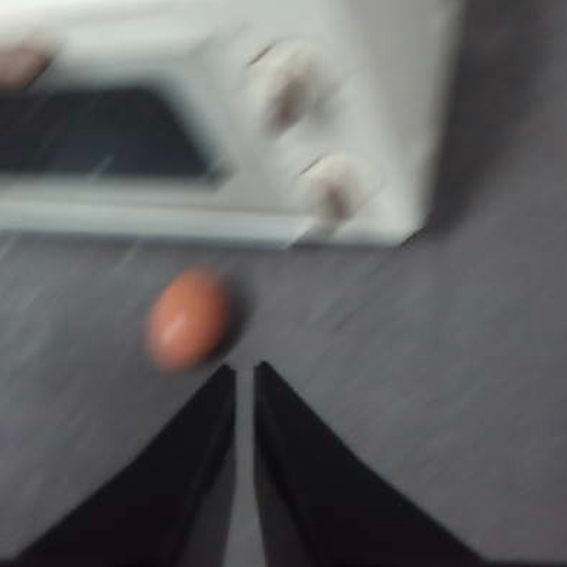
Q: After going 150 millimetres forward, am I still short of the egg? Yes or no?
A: Yes.
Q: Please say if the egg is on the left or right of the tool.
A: left
